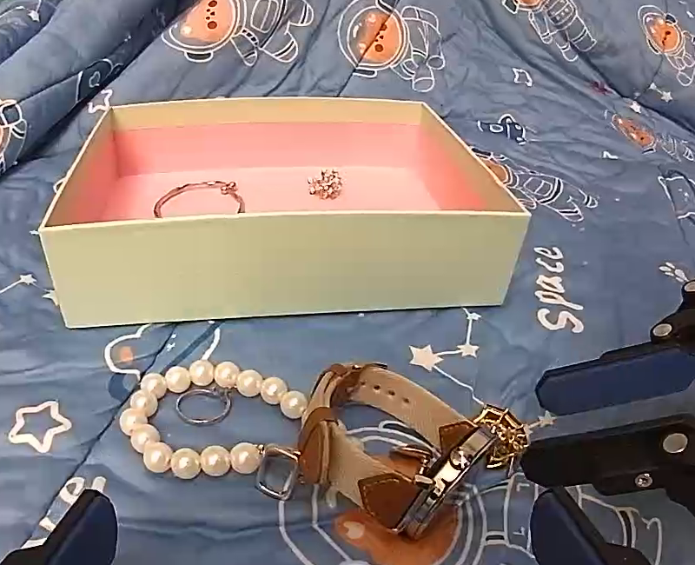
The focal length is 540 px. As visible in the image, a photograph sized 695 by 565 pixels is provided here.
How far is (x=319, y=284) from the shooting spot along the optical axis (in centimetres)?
21.6

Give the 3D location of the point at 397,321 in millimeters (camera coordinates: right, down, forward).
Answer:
(21, 16, 227)

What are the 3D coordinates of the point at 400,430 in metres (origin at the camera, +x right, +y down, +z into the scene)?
(0.019, 0.051, 0.180)

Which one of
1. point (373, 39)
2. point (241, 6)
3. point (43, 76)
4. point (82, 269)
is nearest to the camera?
point (82, 269)

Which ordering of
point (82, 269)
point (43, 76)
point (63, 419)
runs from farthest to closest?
point (43, 76) → point (82, 269) → point (63, 419)

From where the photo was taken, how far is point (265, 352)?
204mm

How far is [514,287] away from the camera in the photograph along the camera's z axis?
0.848 ft

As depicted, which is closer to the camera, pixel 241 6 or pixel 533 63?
pixel 241 6

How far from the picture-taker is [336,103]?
32.1 centimetres

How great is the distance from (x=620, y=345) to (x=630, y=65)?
43.3 cm

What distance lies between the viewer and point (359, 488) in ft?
0.46

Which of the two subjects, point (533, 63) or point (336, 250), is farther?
point (533, 63)

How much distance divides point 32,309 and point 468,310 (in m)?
0.20

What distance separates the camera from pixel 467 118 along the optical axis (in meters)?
0.45

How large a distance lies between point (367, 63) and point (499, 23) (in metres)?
0.17

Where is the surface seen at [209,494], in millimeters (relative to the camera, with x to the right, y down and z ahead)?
(-42, 64, 149)

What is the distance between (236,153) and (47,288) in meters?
0.15

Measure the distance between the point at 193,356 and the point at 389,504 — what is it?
99mm

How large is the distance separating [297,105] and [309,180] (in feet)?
0.16

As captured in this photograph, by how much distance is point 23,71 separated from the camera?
0.956 ft

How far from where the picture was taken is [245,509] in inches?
5.76

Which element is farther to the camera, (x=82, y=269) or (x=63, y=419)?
(x=82, y=269)

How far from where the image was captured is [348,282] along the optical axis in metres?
0.22
